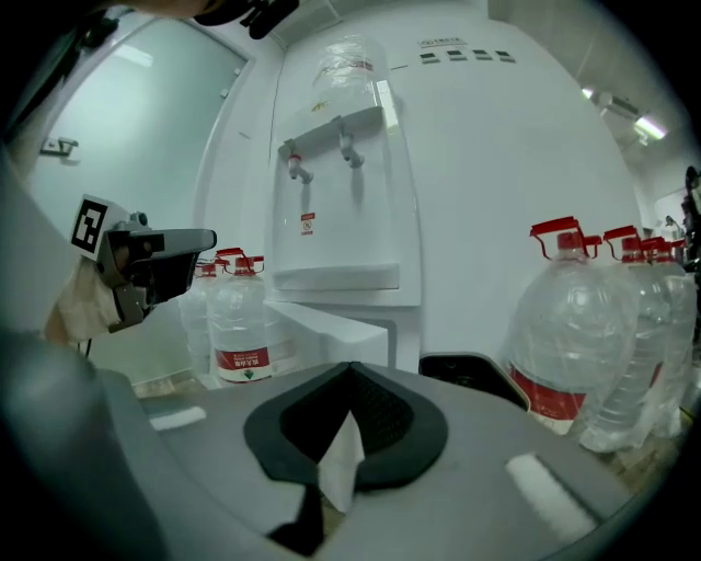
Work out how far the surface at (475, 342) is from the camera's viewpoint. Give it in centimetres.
38.9 centimetres.

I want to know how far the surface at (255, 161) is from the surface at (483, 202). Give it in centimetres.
116.9 centimetres.

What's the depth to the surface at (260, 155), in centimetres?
79.8 centimetres.

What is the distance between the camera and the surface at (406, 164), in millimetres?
214 millimetres.

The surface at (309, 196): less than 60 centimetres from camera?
Yep.

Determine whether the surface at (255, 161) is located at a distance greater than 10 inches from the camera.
Yep.

